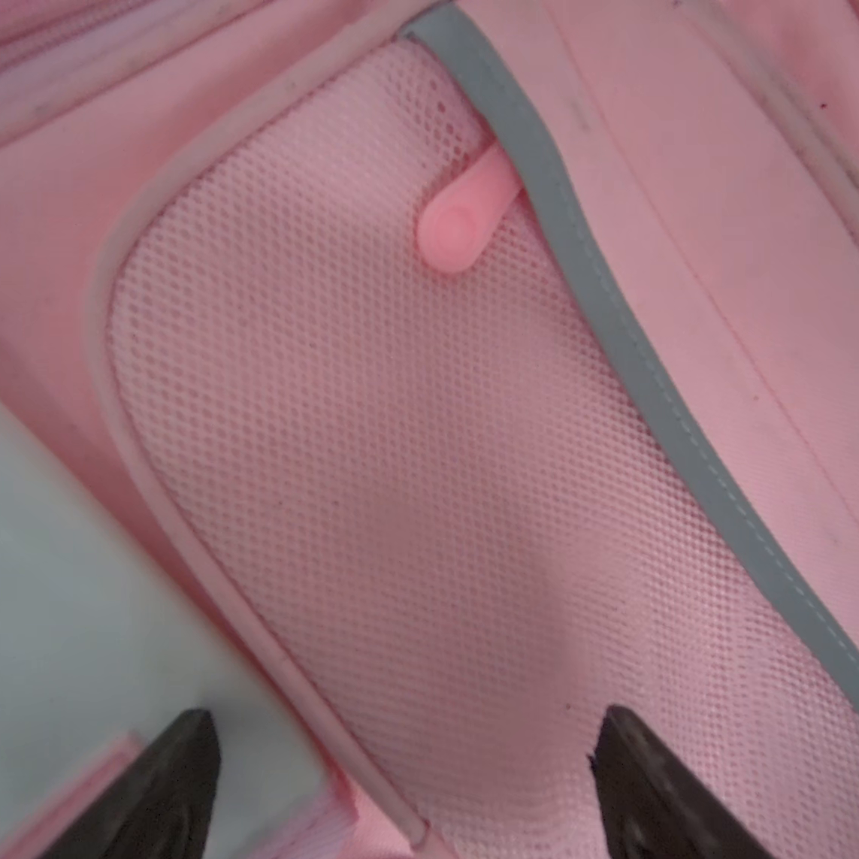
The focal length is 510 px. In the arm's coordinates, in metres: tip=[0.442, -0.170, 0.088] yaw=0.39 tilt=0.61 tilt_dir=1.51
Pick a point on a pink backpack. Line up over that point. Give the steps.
Pink backpack: pixel (402, 380)
Spot straight below the gripper: (399, 722)
Gap right in the picture ≈ 0.001 m
Gap up in the picture ≈ 0.065 m
Picture right, in the arm's axes = (cos(yaw), sin(yaw)) = (cos(0.39), sin(0.39)) = (0.925, 0.380)
Picture up, in the arm's axes = (-sin(yaw), cos(yaw)) = (-0.380, 0.925)
Move = gap right × picture right + gap up × picture up = 0.001 × (0.925, 0.380) + 0.065 × (-0.380, 0.925) = (-0.024, 0.061) m
Target = tip + move = (0.442, -0.170) + (-0.024, 0.061) = (0.418, -0.109) m
Distance to move = √((-0.024)² + 0.061²) = 0.066 m
Lined up to begin with (within 0.02 m)? 0.066 ≥ 0.02, so no
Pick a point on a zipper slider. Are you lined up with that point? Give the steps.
Zipper slider: pixel (462, 214)
Spot straight below the gripper: (399, 722)
Gap right in the picture ≈ 0.012 m
Gap up in the picture ≈ 0.097 m
Picture right, in the arm's axes = (cos(yaw), sin(yaw)) = (cos(0.39), sin(0.39)) = (0.925, 0.380)
Picture up, in the arm's axes = (-sin(yaw), cos(yaw)) = (-0.380, 0.925)
Move = gap right × picture right + gap up × picture up = 0.012 × (0.925, 0.380) + 0.097 × (-0.380, 0.925) = (-0.026, 0.094) m
Target = tip + move = (0.442, -0.170) + (-0.026, 0.094) = (0.416, -0.076) m
Distance to move = √((-0.026)² + 0.094²) = 0.098 m
Lined up (within 0.02 m)? 0.098 ≥ 0.02, so no
